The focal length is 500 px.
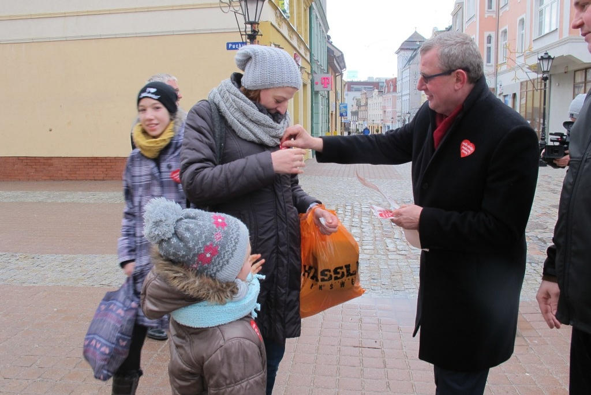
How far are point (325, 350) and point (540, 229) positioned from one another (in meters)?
5.25

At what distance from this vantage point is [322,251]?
249cm

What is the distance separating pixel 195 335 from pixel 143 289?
0.94 feet

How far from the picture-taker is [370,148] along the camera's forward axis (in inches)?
105

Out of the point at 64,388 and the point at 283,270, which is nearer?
the point at 283,270

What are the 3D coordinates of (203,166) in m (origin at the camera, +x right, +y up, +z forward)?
(-0.38, 0.13, 2.04)

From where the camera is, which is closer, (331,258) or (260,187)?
(260,187)

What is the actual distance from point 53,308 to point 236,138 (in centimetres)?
325

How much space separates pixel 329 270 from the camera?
8.31 feet

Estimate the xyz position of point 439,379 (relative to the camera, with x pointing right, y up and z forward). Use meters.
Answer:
(0.65, -0.82, 2.24)

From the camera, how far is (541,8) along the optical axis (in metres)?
22.7

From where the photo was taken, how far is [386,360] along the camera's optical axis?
11.6 feet

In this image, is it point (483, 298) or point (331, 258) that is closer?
point (483, 298)

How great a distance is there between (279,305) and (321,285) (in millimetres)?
330

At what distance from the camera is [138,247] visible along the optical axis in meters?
2.65

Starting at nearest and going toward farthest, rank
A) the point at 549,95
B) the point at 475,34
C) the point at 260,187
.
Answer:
the point at 260,187 < the point at 549,95 < the point at 475,34

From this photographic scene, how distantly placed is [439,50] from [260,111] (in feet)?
2.55

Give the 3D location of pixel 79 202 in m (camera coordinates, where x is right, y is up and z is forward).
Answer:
(-4.37, -0.11, 10.12)

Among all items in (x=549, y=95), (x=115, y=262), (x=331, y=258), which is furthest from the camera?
(x=549, y=95)

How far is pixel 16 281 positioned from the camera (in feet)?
17.3

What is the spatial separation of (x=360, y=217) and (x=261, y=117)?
6.58 metres

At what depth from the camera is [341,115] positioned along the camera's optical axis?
149ft

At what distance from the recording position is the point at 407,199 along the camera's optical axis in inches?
403
